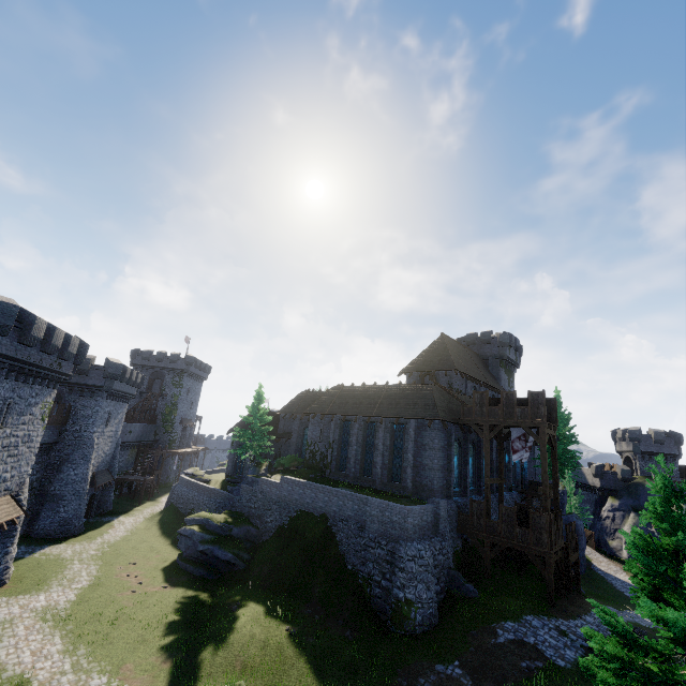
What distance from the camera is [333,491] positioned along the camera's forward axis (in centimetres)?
2636

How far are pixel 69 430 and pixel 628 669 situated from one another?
43951 mm

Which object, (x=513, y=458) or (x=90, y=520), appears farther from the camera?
(x=90, y=520)

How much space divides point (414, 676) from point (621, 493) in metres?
51.4

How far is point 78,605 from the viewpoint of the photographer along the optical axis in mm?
21531

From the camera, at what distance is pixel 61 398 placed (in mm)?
36281

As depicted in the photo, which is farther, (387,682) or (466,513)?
(466,513)

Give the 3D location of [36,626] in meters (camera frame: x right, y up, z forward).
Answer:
(-16.98, -15.73, 19.03)

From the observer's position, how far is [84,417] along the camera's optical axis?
1404 inches

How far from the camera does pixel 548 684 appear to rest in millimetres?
14773

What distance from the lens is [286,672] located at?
1650 centimetres

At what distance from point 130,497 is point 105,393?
20.8 m

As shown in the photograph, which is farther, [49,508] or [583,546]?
[583,546]

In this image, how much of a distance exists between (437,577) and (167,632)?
1616 centimetres

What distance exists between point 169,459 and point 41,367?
139 ft

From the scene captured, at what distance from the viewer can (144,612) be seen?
21.5 metres

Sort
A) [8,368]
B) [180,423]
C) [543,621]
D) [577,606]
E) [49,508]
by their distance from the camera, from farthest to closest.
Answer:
[180,423] > [49,508] > [577,606] > [8,368] > [543,621]

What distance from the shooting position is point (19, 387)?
22266 millimetres

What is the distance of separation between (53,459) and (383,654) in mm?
35416

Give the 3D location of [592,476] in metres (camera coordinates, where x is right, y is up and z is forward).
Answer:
(40.46, -21.67, 55.69)

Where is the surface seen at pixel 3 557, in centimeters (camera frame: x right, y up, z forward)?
(-2284, -1447, 2309)

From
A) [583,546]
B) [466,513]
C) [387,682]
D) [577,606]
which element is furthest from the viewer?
[583,546]

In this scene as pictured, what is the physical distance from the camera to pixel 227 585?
2566 cm
